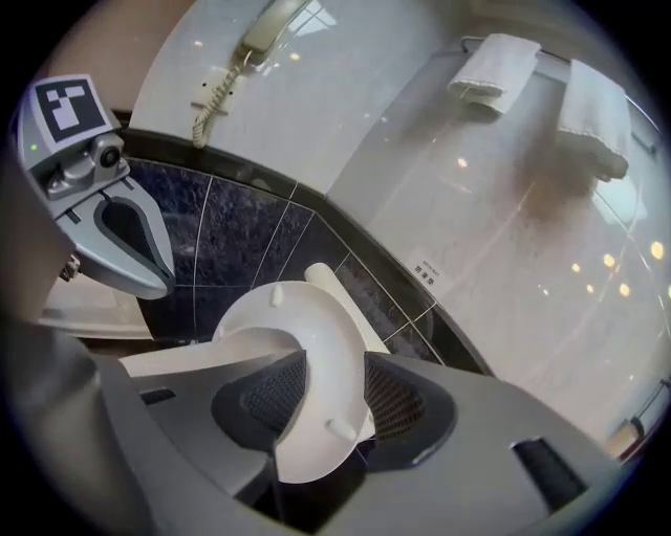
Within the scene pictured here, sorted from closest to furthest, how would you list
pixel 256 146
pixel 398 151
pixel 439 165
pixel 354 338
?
pixel 354 338 → pixel 439 165 → pixel 256 146 → pixel 398 151

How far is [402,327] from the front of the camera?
321 mm

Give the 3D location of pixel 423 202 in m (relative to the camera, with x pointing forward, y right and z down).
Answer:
(0.300, 0.187, -0.157)

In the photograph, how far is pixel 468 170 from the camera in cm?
23.0

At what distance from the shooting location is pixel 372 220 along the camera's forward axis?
385mm

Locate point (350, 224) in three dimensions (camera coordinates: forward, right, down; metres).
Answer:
(0.430, 0.040, -0.141)

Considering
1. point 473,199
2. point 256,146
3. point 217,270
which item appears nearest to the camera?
point 473,199

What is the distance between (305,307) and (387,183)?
35.4 cm

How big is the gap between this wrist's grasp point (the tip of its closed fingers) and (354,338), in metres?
0.08

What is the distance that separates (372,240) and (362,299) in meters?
0.15

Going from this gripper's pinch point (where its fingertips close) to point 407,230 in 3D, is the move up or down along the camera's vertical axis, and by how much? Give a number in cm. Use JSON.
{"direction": "up", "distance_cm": 15.0}

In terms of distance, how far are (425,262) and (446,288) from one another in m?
0.07

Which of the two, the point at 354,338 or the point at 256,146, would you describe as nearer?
the point at 354,338

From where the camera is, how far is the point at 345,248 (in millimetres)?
441

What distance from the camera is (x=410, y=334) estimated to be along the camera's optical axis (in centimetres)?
30.7

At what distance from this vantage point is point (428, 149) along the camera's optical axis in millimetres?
281

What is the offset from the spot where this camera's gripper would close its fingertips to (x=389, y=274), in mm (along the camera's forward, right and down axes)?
(240, 127, -53)

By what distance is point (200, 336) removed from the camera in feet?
2.21

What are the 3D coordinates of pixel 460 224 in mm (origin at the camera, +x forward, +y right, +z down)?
(250, 238, -97)

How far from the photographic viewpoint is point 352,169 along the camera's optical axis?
1.424 feet

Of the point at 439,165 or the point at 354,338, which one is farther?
the point at 439,165

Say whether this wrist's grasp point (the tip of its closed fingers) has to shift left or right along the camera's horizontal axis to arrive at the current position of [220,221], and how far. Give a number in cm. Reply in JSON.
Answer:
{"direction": "left", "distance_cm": 32.6}

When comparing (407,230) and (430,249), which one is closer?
(430,249)

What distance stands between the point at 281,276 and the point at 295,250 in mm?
150

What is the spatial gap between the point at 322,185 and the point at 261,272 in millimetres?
410

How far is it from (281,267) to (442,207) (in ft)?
1.97

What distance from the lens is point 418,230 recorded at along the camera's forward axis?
30.7cm
